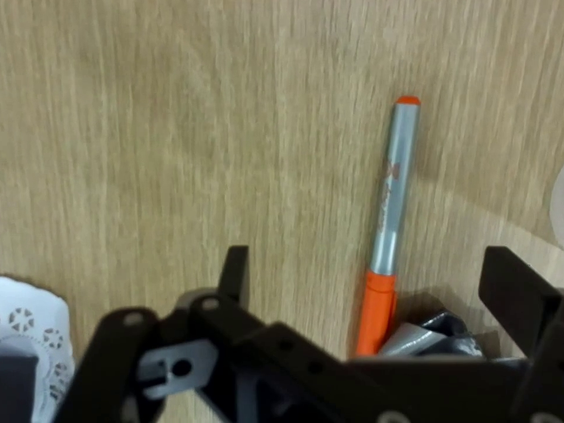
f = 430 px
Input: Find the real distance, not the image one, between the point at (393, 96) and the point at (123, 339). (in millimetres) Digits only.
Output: 131
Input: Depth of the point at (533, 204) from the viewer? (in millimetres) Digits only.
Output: 188
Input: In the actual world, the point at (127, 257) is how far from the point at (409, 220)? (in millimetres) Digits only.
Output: 124
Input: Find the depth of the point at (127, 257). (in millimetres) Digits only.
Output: 188
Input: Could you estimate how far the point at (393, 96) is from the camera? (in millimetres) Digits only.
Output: 171
